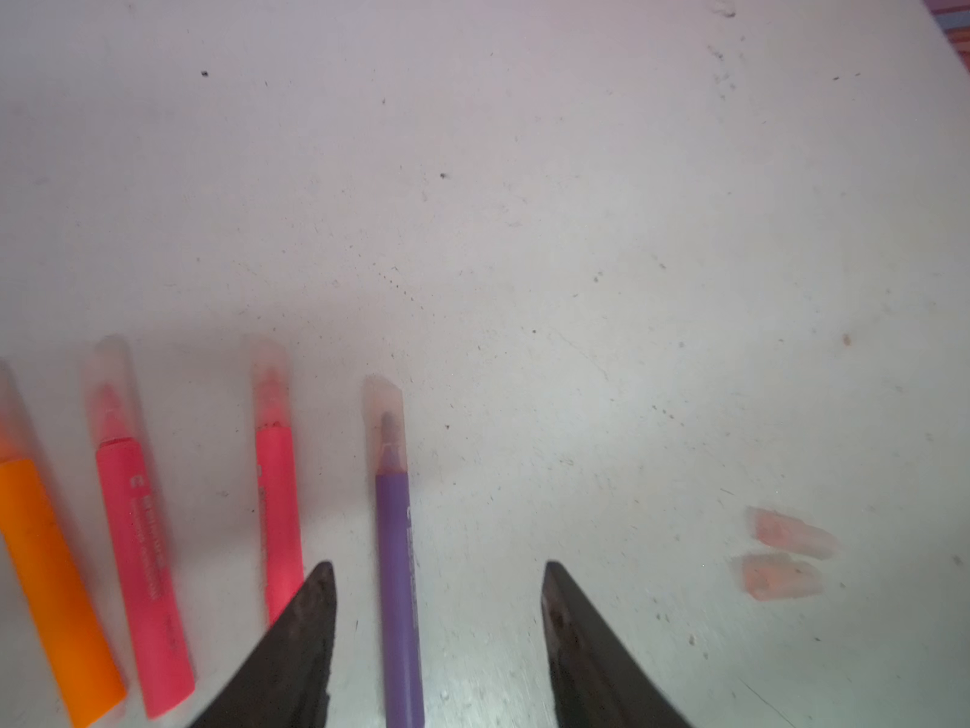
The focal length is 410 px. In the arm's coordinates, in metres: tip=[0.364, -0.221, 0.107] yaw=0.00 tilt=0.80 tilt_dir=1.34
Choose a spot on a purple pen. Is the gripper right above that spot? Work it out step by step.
Purple pen: pixel (398, 586)
Going straight down, the gripper lands at: (391, 546)
Offset right in the picture ≈ 0.004 m
Offset up in the picture ≈ -0.015 m
Picture right, in the arm's axes = (cos(yaw), sin(yaw)) = (cos(0.00), sin(0.00)) = (1.000, 0.000)
Picture up, in the arm's axes = (-sin(yaw), cos(yaw)) = (0.000, 1.000)
Move = offset right · picture right + offset up · picture up = 0.004 · (1.000, 0.000) + (-0.015) · (0.000, 1.000) = (0.004, -0.015) m
Target = tip + move = (0.364, -0.221) + (0.004, -0.015) = (0.368, -0.236) m
Distance to move = √(0.004² + (-0.015)²) = 0.016 m
Lined up (within 0.02 m)? 0.016 < 0.02, so yes
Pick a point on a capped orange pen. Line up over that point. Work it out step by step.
Capped orange pen: pixel (40, 568)
Going straight down, the gripper lands at: (391, 546)
Offset right in the picture ≈ -0.127 m
Offset up in the picture ≈ -0.004 m
Picture right, in the arm's axes = (cos(yaw), sin(yaw)) = (cos(0.00), sin(0.00)) = (1.000, 0.000)
Picture up, in the arm's axes = (-sin(yaw), cos(yaw)) = (0.000, 1.000)
Move = offset right · picture right + offset up · picture up = -0.127 · (1.000, 0.000) + (-0.004) · (0.000, 1.000) = (-0.127, -0.004) m
Target = tip + move = (0.364, -0.221) + (-0.127, -0.004) = (0.237, -0.225) m
Distance to move = √((-0.127)² + (-0.004)²) = 0.127 m
Already lined up (within 0.02 m)? 0.127 ≥ 0.02, so no
